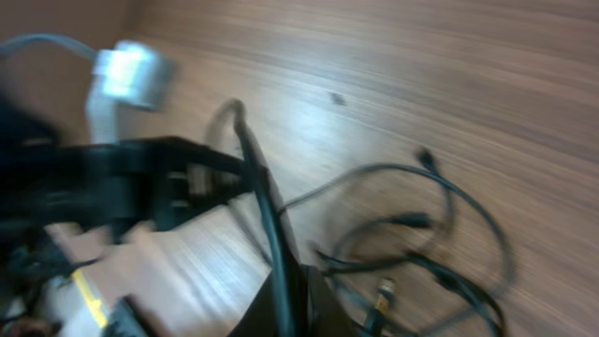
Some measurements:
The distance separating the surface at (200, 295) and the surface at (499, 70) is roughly 20.1 inches.
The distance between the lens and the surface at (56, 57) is 25.9 inches.
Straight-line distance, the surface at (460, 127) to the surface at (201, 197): 11.6 inches.
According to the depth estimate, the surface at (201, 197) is 8.9 inches from the camera.
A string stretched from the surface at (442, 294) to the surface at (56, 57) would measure 33.4 inches.
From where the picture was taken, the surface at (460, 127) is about 13.7 inches away.
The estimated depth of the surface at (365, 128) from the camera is 15.7 inches.
